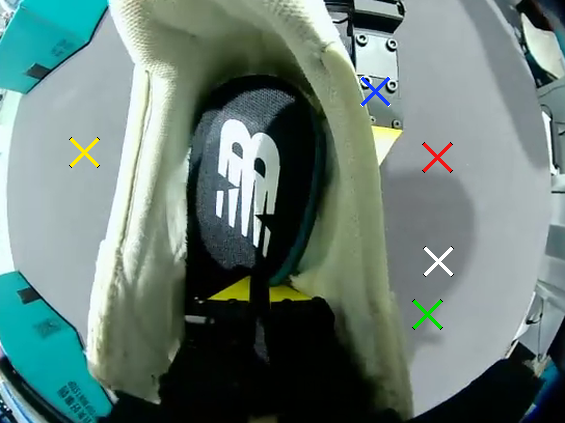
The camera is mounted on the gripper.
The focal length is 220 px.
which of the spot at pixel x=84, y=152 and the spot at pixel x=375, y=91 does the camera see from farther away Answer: the spot at pixel x=84, y=152
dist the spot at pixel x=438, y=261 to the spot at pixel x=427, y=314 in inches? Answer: 1.8 inches
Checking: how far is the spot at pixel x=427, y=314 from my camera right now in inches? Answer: 5.2 inches
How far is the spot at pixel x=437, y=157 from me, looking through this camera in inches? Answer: 4.8 inches
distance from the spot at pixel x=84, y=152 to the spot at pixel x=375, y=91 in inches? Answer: 9.6 inches
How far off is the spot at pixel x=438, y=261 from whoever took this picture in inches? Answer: 5.1 inches
